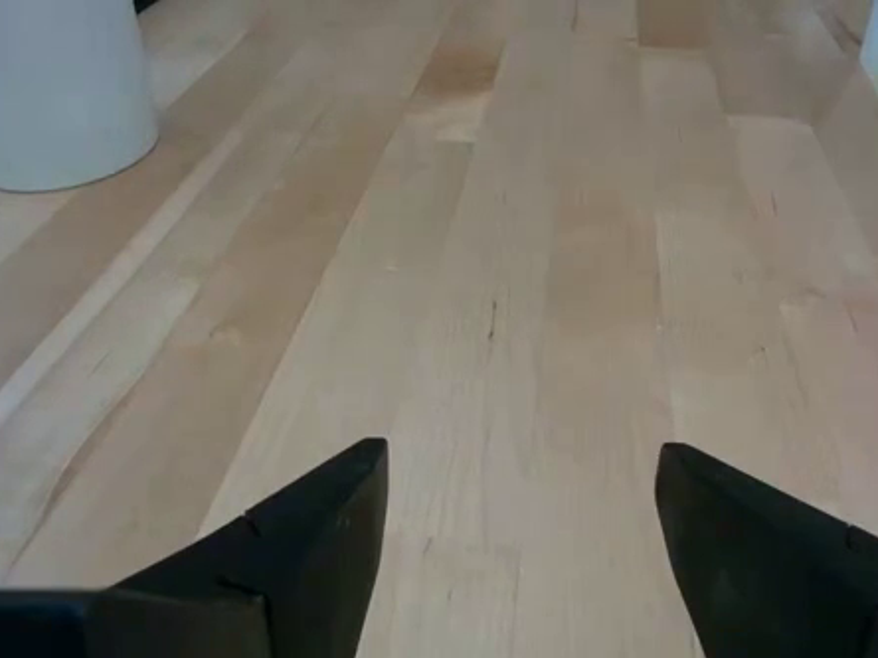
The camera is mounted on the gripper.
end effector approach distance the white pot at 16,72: 20.2 centimetres
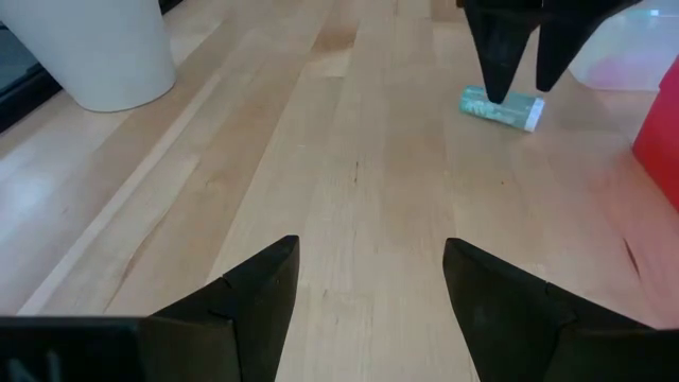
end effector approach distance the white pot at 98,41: 20.1 centimetres
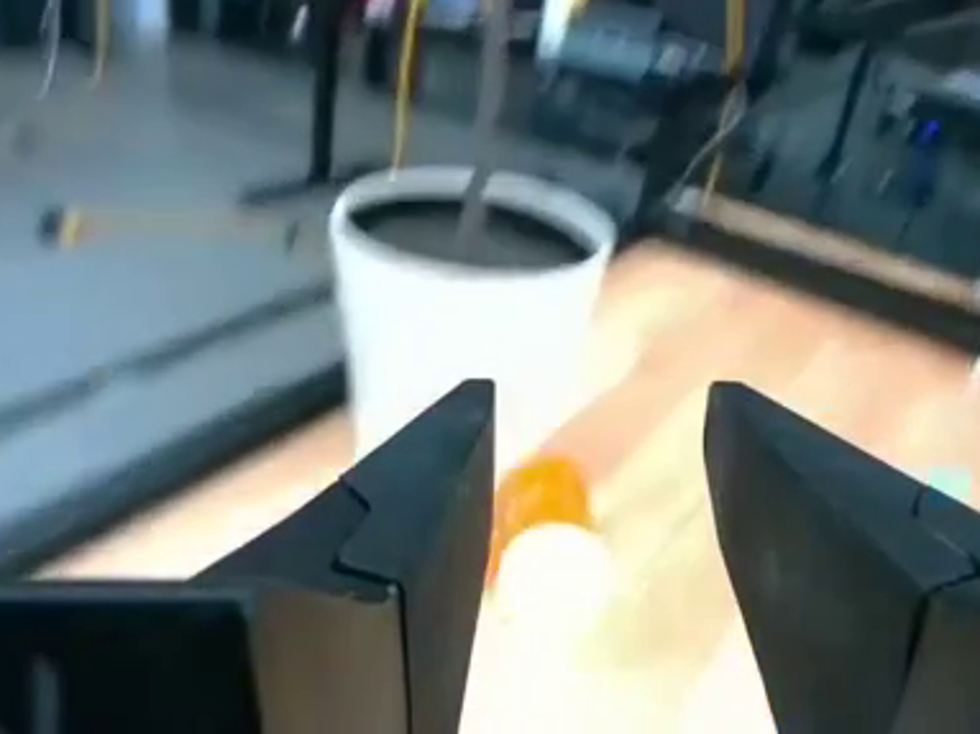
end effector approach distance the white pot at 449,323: 23.2 centimetres
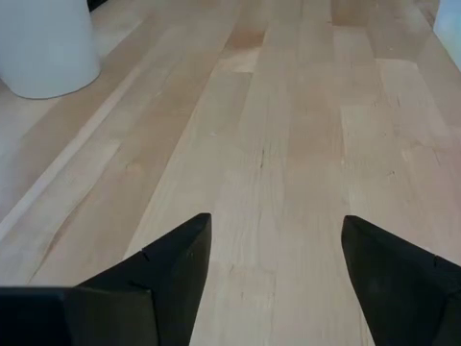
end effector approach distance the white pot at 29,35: 20.1 centimetres
